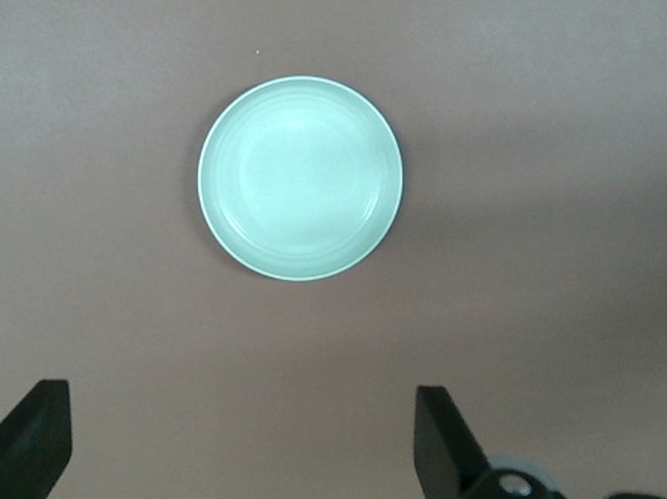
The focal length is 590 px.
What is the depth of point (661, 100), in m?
0.519
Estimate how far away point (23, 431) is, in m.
0.119
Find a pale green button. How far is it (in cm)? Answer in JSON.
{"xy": [300, 168], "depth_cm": 53.4}
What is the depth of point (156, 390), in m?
0.566
